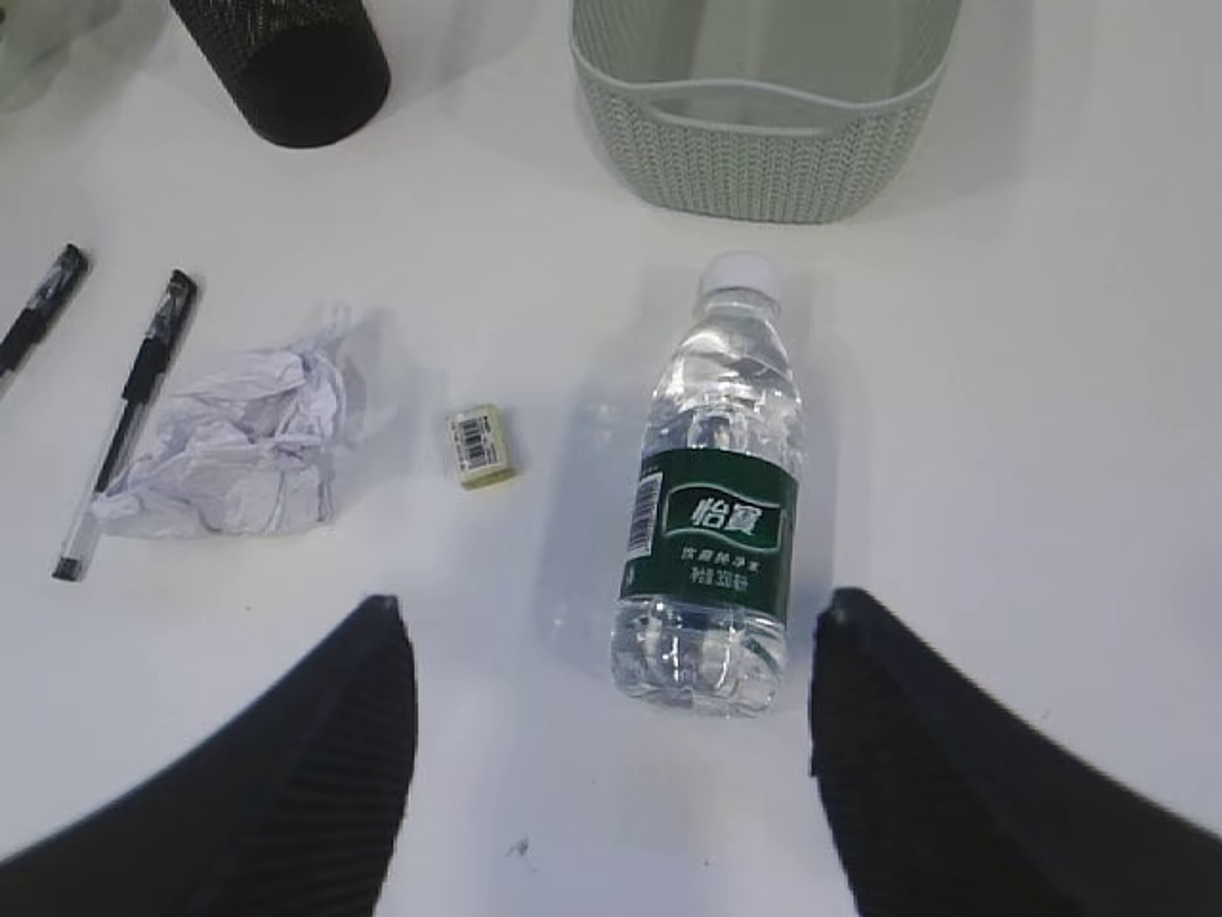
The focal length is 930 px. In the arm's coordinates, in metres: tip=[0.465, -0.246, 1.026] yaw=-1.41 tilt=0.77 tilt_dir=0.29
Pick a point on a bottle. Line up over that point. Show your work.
Bottle: pixel (697, 640)
Going straight down, the gripper lands at: (671, 702)
Offset right in the picture ≈ 0.010 m
Offset up in the picture ≈ 0.018 m
Picture right, in the arm's axes = (cos(yaw), sin(yaw)) = (cos(-1.41), sin(-1.41)) = (0.160, -0.987)
Picture up, in the arm's axes = (-sin(yaw), cos(yaw)) = (0.987, 0.160)
Move = offset right × picture right + offset up × picture up = 0.010 × (0.160, -0.987) + 0.018 × (0.987, 0.160) = (0.019, -0.007) m
Target = tip + move = (0.465, -0.246) + (0.019, -0.007) = (0.484, -0.253) m
Length of the move = √(0.019² + (-0.007)²) = 0.02025 m
Lined up to begin with (within 0.02 m)? 0.02025 ≥ 0.02, so no
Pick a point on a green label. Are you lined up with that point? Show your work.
Green label: pixel (711, 539)
Going straight down, the gripper lands at: (671, 702)
Offset right in the picture ≈ 0.015 m
Offset up in the picture ≈ 0.051 m
Picture right, in the arm's axes = (cos(yaw), sin(yaw)) = (cos(-1.41), sin(-1.41)) = (0.160, -0.987)
Picture up, in the arm's axes = (-sin(yaw), cos(yaw)) = (0.987, 0.160)
Move = offset right × picture right + offset up × picture up = 0.015 × (0.160, -0.987) + 0.051 × (0.987, 0.160) = (0.053, -0.007) m
Target = tip + move = (0.465, -0.246) + (0.053, -0.007) = (0.518, -0.253) m
Length of the move = √(0.053² + (-0.007)²) = 0.053 m
Lined up (within 0.02 m)? 0.053 ≥ 0.02, so no
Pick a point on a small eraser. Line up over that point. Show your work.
Small eraser: pixel (478, 430)
Going straight down, the gripper lands at: (671, 702)
Offset right in the picture ≈ -0.079 m
Offset up in the picture ≈ 0.112 m
Picture right, in the arm's axes = (cos(yaw), sin(yaw)) = (cos(-1.41), sin(-1.41)) = (0.160, -0.987)
Picture up, in the arm's axes = (-sin(yaw), cos(yaw)) = (0.987, 0.160)
Move = offset right × picture right + offset up × picture up = -0.079 × (0.160, -0.987) + 0.112 × (0.987, 0.160) = (0.098, 0.096) m
Target = tip + move = (0.465, -0.246) + (0.098, 0.096) = (0.563, -0.150) m
Length of the move = √(0.098² + 0.096²) = 0.137 m
Lined up to begin with (within 0.02 m)? 0.137 ≥ 0.02, so no
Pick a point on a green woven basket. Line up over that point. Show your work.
Green woven basket: pixel (739, 109)
Going straight down, the gripper lands at: (671, 702)
Offset right in the picture ≈ 0.033 m
Offset up in the picture ≈ 0.212 m
Picture right, in the arm's axes = (cos(yaw), sin(yaw)) = (cos(-1.41), sin(-1.41)) = (0.160, -0.987)
Picture up, in the arm's axes = (-sin(yaw), cos(yaw)) = (0.987, 0.160)
Move = offset right × picture right + offset up × picture up = 0.033 × (0.160, -0.987) + 0.212 × (0.987, 0.160) = (0.215, 0.001) m
Target = tip + move = (0.465, -0.246) + (0.215, 0.001) = (0.680, -0.245) m
Length of the move = √(0.215² + 0.001²) = 0.215 m
Lined up to begin with (within 0.02 m)? 0.215 ≥ 0.02, so no
